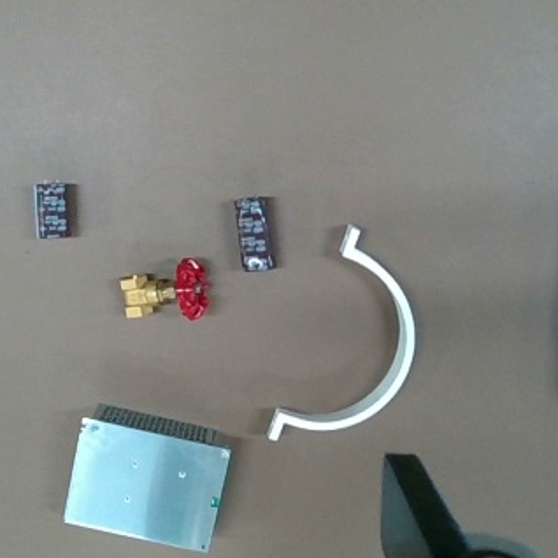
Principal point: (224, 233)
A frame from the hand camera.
- Using the camera axes x right, y down, z forward, what are the x, y, z coordinates of the white curved clamp in cm?
= [13.1, 14.3, 58.2]
